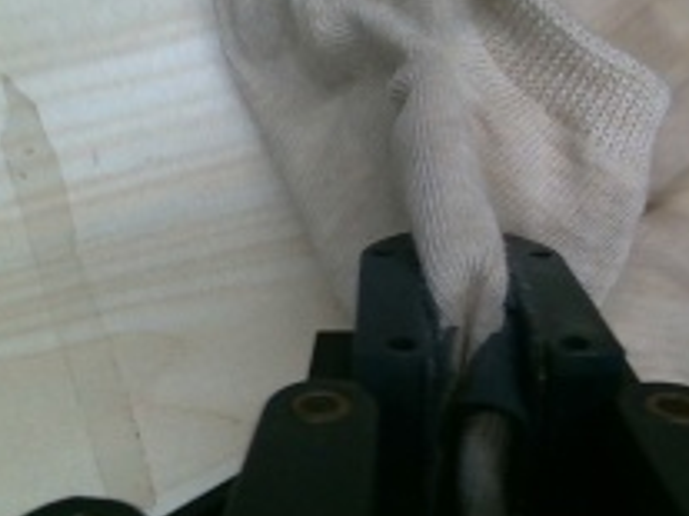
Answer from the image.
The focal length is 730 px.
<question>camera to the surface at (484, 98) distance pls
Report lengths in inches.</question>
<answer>Approx. 4.2in</answer>
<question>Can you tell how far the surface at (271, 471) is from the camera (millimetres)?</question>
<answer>Approx. 64mm</answer>
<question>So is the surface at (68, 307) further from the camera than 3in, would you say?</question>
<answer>Yes</answer>
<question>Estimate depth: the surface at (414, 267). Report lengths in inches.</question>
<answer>Approx. 3.8in</answer>
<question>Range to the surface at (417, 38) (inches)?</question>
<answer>Approx. 4.0in</answer>
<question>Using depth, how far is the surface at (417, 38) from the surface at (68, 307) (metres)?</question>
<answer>Approx. 0.091m</answer>
